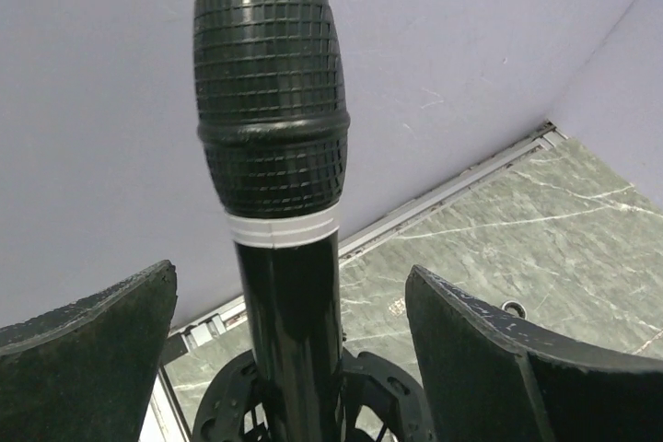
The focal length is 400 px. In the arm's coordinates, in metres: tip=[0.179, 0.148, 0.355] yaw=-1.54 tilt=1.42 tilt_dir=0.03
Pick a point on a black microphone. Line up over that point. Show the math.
Black microphone: at (269, 75)
Spot straight below the gripper: (291, 270)
Offset right in the image ≈ -0.006 m
Offset up in the image ≈ 0.021 m
Image right, in the arm's axes = (cos(yaw), sin(yaw)) = (cos(-1.54), sin(-1.54)) = (0.031, -1.000)
Image up, in the arm's axes = (-sin(yaw), cos(yaw)) = (1.000, 0.031)
Move = offset right * image right + offset up * image up = -0.006 * (0.031, -1.000) + 0.021 * (1.000, 0.031) = (0.021, 0.007) m
Target = tip + move = (0.179, 0.148) + (0.021, 0.007) = (0.200, 0.155) m
Distance to move = sqrt(0.021^2 + 0.007^2) = 0.022 m
Lined up before moving (within 0.02 m)? 0.022 >= 0.02, so no
